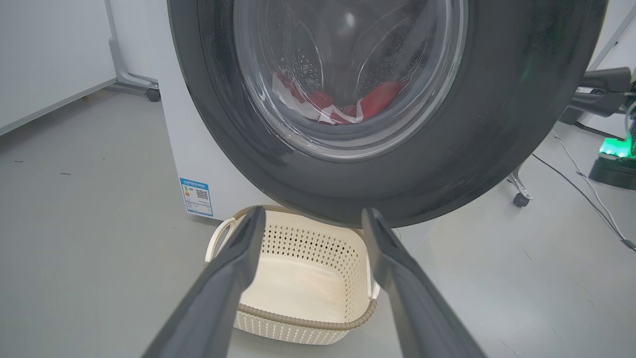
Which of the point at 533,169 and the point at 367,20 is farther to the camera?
the point at 533,169

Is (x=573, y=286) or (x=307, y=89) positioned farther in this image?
(x=573, y=286)

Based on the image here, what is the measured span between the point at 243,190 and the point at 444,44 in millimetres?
440

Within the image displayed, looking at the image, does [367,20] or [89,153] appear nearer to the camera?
[367,20]

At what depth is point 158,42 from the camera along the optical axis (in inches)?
14.59

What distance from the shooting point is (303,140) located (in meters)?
0.398

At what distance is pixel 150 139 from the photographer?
2.839 feet

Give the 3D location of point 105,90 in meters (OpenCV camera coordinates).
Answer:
(-0.996, -0.474, 1.089)

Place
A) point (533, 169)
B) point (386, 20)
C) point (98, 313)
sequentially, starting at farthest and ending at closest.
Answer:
1. point (533, 169)
2. point (98, 313)
3. point (386, 20)

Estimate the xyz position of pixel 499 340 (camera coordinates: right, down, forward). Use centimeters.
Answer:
(41.0, 33.7, 53.0)

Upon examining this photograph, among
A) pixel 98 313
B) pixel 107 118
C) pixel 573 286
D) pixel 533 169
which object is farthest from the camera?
pixel 533 169

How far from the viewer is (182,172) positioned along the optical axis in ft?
1.730

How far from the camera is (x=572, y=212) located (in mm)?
1069

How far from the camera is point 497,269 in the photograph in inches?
27.83

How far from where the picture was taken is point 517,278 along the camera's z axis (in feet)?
2.274

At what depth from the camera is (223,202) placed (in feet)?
1.853

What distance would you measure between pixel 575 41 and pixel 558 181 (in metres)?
1.628

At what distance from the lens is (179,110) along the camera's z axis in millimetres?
439

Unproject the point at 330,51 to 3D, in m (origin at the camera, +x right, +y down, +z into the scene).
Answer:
(0.020, -0.229, 0.393)

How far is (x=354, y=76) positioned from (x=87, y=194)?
73.8 cm

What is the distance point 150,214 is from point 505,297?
0.958 meters

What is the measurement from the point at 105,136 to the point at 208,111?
2.374 ft

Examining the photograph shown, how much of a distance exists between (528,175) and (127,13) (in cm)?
201.4
